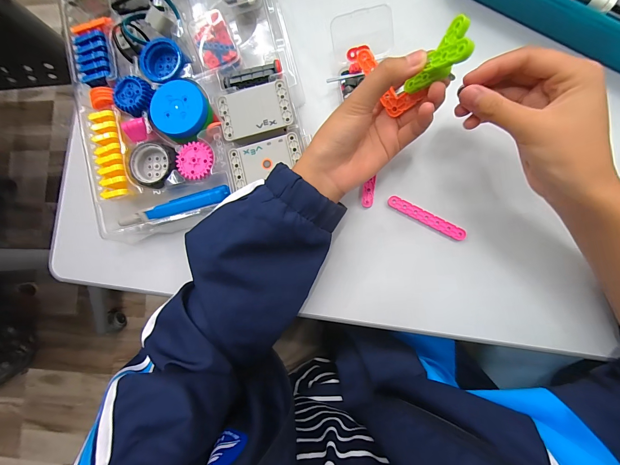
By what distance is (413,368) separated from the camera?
0.34 meters

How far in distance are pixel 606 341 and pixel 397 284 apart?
0.21 metres

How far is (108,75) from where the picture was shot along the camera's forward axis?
0.32 metres

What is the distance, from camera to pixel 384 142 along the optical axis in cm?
25.9

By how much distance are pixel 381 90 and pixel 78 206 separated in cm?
38.4

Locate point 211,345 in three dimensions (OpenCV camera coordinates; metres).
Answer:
(-0.090, 0.103, 0.259)

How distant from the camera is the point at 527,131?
0.715ft

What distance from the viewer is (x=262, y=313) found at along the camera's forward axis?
26.2 centimetres

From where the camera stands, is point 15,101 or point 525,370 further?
point 15,101

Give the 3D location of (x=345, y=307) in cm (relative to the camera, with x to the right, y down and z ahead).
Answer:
(3.9, 8.2, 31.1)

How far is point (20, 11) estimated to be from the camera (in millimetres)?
605

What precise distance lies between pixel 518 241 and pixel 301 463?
0.941 feet

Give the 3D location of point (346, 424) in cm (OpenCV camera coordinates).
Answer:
(3.4, 17.5, 25.9)

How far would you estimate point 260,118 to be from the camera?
29.7 cm

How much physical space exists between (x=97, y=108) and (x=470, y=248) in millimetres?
448

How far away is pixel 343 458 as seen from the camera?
213 mm

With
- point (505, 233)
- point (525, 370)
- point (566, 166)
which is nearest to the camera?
point (566, 166)

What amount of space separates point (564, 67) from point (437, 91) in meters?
0.09

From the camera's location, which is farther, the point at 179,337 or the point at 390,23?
the point at 390,23

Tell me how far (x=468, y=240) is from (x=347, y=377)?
21.2cm

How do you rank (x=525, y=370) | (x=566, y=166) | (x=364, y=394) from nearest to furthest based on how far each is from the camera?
(x=566, y=166) → (x=364, y=394) → (x=525, y=370)

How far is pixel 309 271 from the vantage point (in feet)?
0.89

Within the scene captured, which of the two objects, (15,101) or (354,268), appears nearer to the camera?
(354,268)
